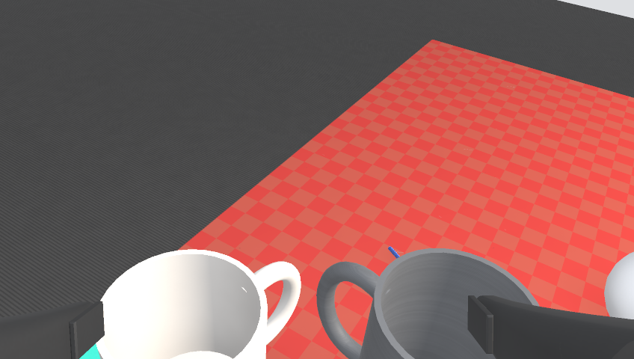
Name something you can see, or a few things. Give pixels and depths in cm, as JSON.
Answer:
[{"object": "mug", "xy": [195, 308], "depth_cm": 27.7}]

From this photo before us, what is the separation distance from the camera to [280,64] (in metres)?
2.755

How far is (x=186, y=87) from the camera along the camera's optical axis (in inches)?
97.42

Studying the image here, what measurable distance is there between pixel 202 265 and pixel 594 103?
0.542m

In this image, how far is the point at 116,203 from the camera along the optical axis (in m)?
1.780

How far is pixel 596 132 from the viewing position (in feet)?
1.817

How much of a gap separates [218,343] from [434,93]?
408 millimetres

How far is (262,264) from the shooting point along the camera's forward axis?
1.194 ft

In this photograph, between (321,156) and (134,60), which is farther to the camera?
(134,60)

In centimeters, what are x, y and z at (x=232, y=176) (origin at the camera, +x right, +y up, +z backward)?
(-32.4, 1.3, -195.3)

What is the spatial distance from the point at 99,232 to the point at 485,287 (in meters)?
1.621

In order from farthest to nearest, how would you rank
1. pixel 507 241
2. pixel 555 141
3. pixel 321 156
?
pixel 555 141, pixel 321 156, pixel 507 241

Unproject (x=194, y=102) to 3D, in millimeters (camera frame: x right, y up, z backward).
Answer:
(-565, 354, -2363)

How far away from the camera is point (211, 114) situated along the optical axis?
229.7cm

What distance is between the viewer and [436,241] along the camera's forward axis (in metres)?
0.398

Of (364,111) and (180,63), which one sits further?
(180,63)

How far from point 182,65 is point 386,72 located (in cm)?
108.5

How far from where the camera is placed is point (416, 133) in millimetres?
522
